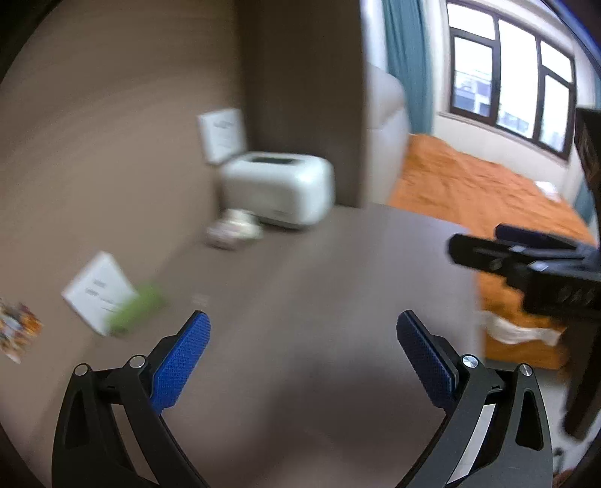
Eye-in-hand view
depth check: point [364, 68] beyond point [490, 213]? Yes or no?
=> No.
depth check: point [247, 100] beyond point [276, 285]? Yes or no?
=> Yes.
depth check: point [300, 91] beyond point [124, 317]? Yes or no?
=> Yes.
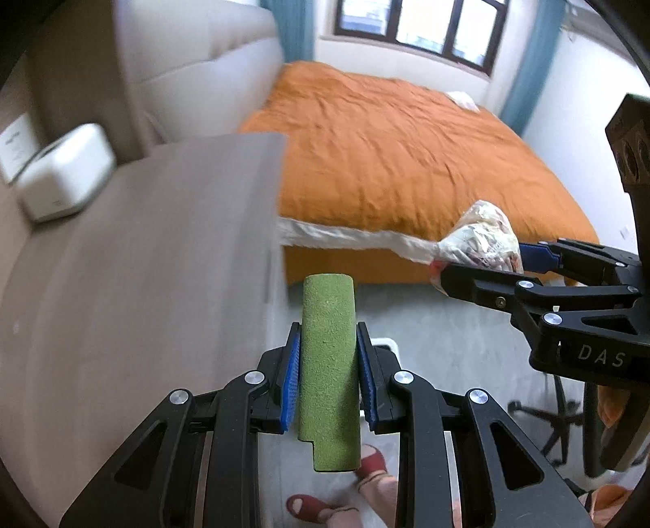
depth check: point [172, 323] beyond point [232, 262]? Yes or no?
=> No.
depth check: point [139, 368] beyond point [175, 216]? Yes or no?
=> No.
depth check: point [265, 191] beyond point [298, 462]? Yes or no?
=> No.
